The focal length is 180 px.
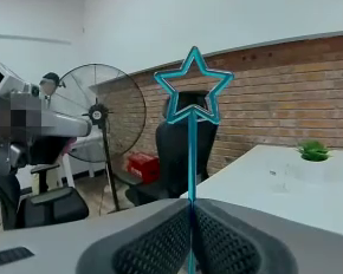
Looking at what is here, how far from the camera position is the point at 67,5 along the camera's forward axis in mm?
2310

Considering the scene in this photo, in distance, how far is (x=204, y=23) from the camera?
1.152 metres

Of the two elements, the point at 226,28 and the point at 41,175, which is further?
the point at 41,175

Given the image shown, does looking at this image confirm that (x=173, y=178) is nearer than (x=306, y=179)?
No

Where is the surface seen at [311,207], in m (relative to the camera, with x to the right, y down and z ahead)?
(0.433, 0.236, 0.456)

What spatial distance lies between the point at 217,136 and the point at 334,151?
2.780ft

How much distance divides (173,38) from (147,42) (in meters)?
0.351

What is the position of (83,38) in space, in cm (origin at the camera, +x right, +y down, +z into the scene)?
(-151.7, -160.7, 261.0)

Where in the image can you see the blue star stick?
(193, 160)

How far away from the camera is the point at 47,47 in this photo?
2.273 meters

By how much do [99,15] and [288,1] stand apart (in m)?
2.433

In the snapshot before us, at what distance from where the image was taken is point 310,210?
1.457 ft

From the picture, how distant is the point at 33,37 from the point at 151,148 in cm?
242.5

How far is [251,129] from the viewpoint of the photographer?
121.2cm

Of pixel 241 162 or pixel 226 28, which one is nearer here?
pixel 241 162

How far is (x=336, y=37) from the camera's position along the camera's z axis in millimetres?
695

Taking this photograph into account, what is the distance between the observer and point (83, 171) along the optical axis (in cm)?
285.8

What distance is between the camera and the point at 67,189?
1.022 metres
